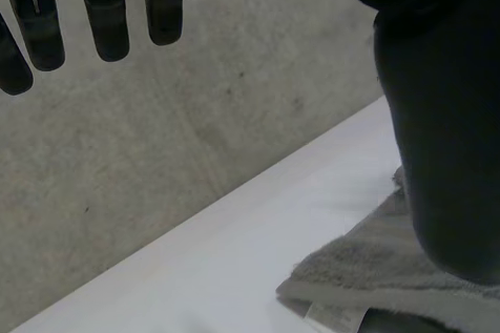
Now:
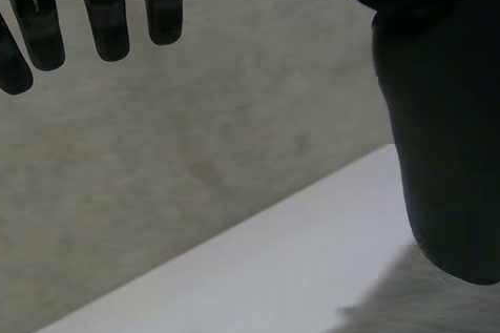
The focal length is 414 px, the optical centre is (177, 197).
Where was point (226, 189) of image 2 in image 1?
[232, 151]
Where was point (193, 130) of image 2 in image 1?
[198, 97]
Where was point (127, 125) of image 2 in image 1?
[137, 95]
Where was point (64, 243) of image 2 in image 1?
[85, 210]
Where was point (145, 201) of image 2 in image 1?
[158, 166]
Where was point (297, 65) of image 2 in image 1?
[290, 31]
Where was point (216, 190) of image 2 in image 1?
[223, 153]
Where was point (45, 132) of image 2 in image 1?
[60, 105]
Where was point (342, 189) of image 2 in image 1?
[341, 141]
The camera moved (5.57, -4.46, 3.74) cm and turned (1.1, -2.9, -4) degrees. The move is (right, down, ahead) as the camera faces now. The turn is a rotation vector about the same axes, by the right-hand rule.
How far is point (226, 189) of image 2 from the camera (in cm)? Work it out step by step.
In image 1: (232, 151)
Lens distortion: small
Corrected for the turn = (232, 151) rotated by (-1.1, 2.9, 4) degrees = (256, 163)
Shift in x = 256 - 226 = 30 px
Pixels from centre = 256 - 177 = 79 px
Depth = (focal length · move right - pixels from centre · move ahead) / shift = (414 · 5.57 - 79 · 3.74) / 30 = (2305.98 - 295.46) / 30 = 2010.52 / 30 = 67.0 cm
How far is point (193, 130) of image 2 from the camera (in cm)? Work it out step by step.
In image 1: (198, 97)
Lens distortion: small
Corrected for the turn = (198, 97) rotated by (-1.1, 2.9, 4) degrees = (226, 107)
Shift in x = 226 - 193 = 33 px
Pixels from centre = 226 - 177 = 49 px
Depth = (focal length · move right - pixels from centre · move ahead) / shift = (414 · 5.57 - 49 · 3.74) / 33 = (2305.98 - 183.26) / 33 = 2122.72 / 33 = 64.3 cm
